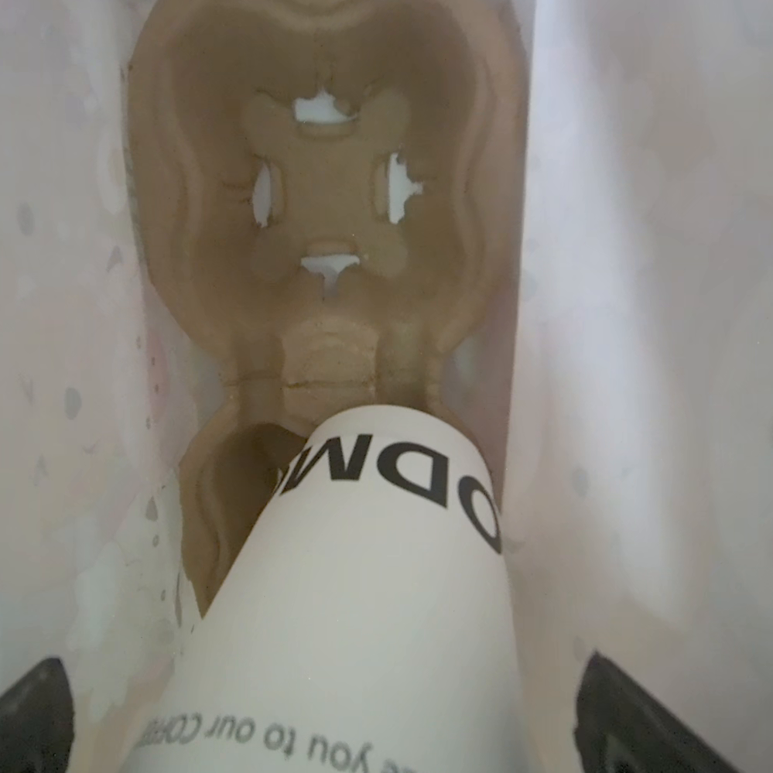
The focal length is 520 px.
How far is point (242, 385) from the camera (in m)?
0.17
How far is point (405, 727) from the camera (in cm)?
8.0
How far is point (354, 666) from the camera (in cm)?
8.6
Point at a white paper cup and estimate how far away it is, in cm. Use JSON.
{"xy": [340, 702], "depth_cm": 8.0}
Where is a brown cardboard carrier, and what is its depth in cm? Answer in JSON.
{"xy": [355, 19], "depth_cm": 14.2}
